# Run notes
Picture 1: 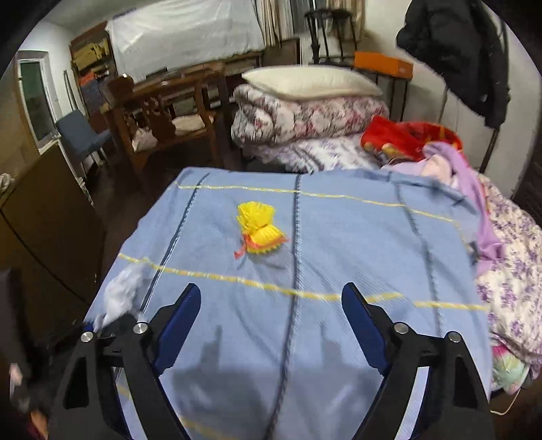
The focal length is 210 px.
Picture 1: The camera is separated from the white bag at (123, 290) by 6.9 inches.
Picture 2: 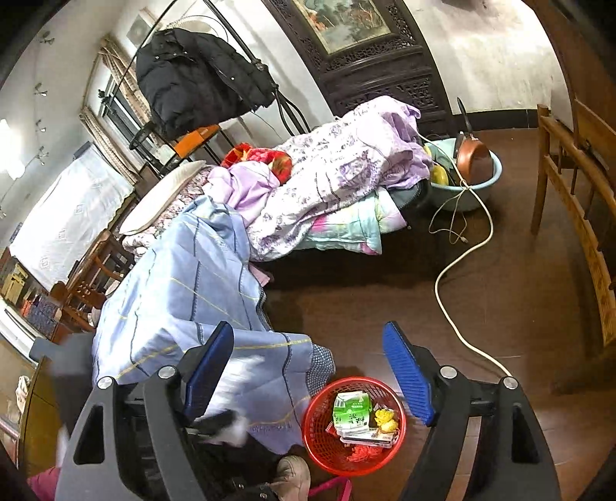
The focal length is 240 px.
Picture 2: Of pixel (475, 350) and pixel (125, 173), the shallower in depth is pixel (475, 350).
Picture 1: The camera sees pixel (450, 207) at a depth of 10.1 inches.
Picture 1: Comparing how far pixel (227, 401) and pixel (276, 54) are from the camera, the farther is pixel (276, 54).
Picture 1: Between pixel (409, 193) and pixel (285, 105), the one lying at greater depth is pixel (285, 105).
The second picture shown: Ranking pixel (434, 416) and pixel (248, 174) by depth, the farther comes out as pixel (248, 174).
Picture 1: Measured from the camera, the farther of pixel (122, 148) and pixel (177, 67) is pixel (177, 67).
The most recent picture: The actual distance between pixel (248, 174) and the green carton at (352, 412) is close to 31.5 inches.
